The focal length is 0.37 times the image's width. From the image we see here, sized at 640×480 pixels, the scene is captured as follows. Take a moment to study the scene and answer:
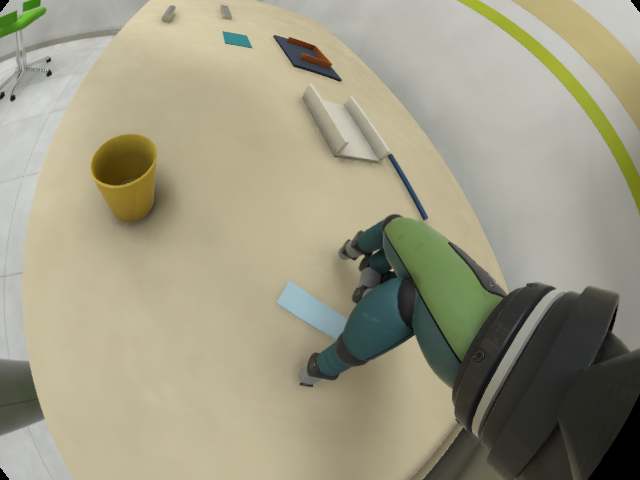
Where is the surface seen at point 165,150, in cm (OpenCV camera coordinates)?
(-15.7, -9.1, 19.3)

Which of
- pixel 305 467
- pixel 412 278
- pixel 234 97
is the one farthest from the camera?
pixel 234 97

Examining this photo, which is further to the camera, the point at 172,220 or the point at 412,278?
the point at 172,220

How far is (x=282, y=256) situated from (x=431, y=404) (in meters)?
0.254

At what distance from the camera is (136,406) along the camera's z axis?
3.85 inches

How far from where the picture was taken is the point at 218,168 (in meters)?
0.218

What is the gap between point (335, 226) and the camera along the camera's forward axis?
0.264m

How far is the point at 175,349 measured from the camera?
0.133 metres

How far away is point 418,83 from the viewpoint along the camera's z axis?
761mm

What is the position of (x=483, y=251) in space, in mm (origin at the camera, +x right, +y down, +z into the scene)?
(412, 29, 497)

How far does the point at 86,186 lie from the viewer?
13.4 cm

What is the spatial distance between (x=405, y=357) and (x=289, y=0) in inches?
101.60

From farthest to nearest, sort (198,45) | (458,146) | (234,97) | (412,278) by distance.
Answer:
(458,146)
(198,45)
(234,97)
(412,278)

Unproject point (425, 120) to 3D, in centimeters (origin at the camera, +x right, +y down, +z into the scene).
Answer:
(41.3, -46.8, 78.2)

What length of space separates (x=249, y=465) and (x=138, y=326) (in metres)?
0.132

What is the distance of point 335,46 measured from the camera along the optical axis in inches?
28.53

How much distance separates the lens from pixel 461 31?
53.6 centimetres

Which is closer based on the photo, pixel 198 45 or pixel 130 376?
pixel 130 376

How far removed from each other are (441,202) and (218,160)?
0.441 m

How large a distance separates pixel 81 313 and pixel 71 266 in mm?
38

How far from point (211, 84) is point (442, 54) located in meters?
0.890

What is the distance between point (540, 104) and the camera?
419 mm

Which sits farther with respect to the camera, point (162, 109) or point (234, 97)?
point (234, 97)
